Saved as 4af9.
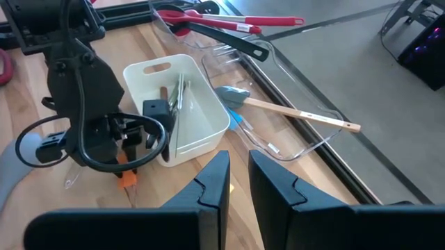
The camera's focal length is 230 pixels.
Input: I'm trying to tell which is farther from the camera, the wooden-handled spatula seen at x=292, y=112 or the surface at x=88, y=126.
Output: the wooden-handled spatula seen at x=292, y=112
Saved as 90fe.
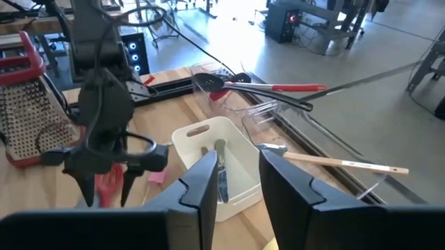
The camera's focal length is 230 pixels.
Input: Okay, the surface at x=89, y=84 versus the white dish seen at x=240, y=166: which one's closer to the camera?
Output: Looks like the surface at x=89, y=84.
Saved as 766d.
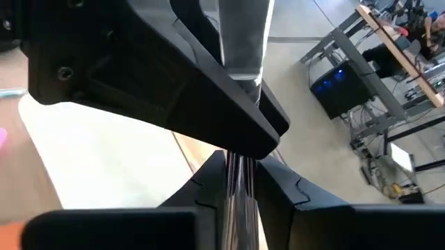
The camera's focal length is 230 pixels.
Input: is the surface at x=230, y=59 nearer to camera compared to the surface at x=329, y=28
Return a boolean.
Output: True
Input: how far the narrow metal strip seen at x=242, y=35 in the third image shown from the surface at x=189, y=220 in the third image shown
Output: Best guess: 0.064 metres.
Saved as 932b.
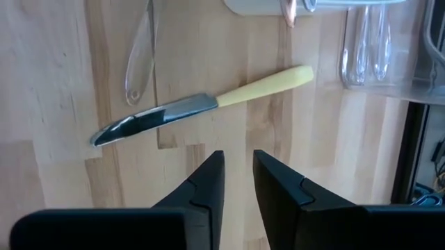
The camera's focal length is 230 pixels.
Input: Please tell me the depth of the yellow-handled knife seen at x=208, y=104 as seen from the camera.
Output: I'd estimate 0.206 metres.
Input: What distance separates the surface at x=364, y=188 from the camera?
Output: I'd estimate 0.331 metres.
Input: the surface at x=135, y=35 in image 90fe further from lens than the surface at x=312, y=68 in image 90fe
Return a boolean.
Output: False
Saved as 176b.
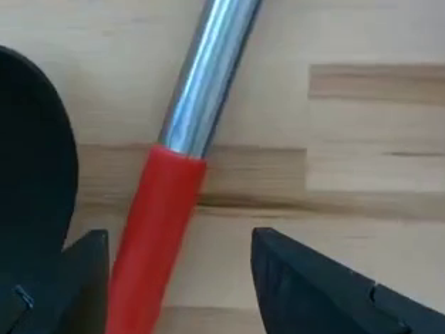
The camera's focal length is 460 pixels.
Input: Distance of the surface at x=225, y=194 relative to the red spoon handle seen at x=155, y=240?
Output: About 0.031 metres apart.
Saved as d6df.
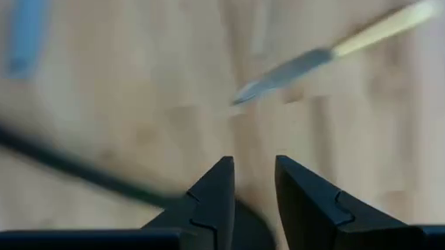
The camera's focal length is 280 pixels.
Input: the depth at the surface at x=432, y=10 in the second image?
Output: It's roughly 4.215 metres from the lens.
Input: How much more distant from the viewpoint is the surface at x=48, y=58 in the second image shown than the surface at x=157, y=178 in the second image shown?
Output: By about 1.848 metres.
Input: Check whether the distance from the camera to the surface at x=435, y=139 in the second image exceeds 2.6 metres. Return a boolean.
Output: False
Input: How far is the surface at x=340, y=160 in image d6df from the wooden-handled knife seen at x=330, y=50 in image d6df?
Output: 0.116 metres or so.
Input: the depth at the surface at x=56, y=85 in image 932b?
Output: Approximately 0.160 metres.
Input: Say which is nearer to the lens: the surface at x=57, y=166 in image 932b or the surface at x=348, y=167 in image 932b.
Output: It's the surface at x=57, y=166 in image 932b.
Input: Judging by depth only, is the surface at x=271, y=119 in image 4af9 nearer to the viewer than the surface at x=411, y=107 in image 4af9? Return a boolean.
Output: True
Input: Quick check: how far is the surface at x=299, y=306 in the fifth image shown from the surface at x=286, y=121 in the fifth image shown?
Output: It's about 0.087 metres.
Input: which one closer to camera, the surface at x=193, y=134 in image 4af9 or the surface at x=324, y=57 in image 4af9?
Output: The surface at x=193, y=134 in image 4af9, by the look of it.
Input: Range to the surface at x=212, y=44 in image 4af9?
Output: Roughly 0.611 metres from the viewpoint.
